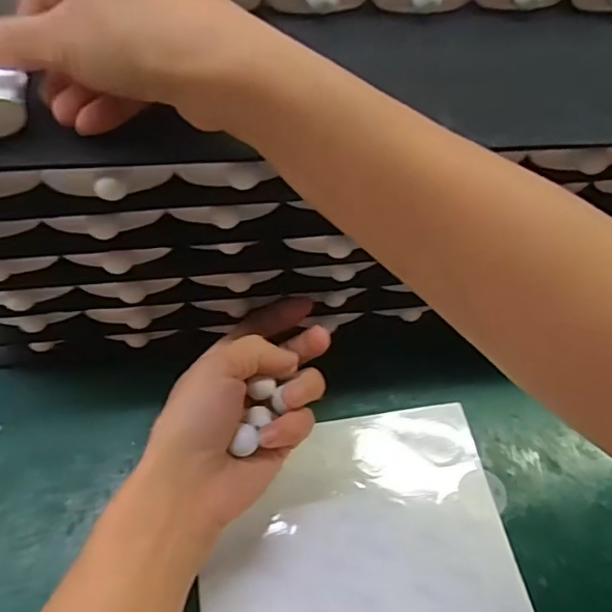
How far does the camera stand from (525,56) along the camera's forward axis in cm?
31.5

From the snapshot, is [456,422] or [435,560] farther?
[456,422]

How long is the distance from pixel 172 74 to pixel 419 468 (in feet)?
0.85

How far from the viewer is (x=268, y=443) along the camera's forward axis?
0.30 metres

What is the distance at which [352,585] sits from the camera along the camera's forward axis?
310mm

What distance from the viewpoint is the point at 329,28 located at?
13.00 inches

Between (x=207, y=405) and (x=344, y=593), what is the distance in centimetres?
12.8

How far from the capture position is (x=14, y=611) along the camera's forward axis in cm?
29.7

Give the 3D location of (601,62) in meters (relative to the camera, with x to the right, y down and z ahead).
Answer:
(0.164, -0.134, 0.325)

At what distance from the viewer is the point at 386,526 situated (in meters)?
0.33

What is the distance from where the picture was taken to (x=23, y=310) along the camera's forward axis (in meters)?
0.33

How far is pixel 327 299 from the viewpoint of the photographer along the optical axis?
0.37 metres

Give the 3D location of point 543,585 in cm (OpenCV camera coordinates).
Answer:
(13.1, 15.5, 31.4)

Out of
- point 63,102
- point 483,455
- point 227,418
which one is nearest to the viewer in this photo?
point 63,102

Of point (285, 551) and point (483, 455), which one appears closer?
point (285, 551)

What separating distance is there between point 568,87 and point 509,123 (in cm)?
4.5

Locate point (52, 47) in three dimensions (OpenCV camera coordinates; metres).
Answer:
(-0.095, -0.097, 0.228)

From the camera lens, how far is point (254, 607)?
30.4cm

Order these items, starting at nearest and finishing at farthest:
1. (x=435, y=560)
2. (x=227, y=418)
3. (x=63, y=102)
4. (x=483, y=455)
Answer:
(x=63, y=102)
(x=227, y=418)
(x=435, y=560)
(x=483, y=455)

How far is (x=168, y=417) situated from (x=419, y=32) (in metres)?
0.25

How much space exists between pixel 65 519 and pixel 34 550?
2.1 centimetres

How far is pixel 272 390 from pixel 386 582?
0.12 metres

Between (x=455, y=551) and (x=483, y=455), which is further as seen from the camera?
(x=483, y=455)
